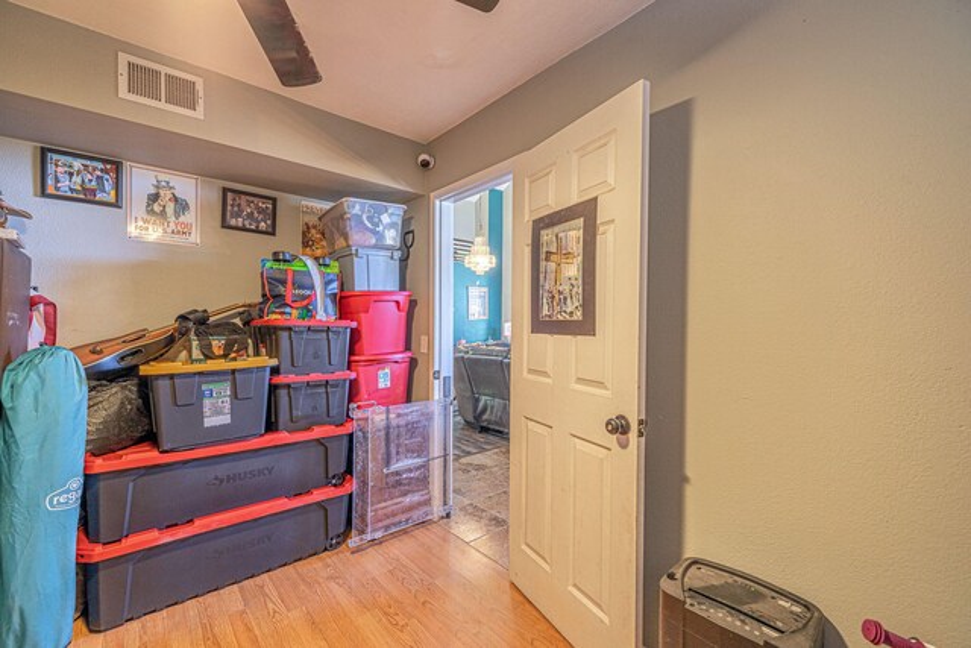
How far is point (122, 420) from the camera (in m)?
1.75
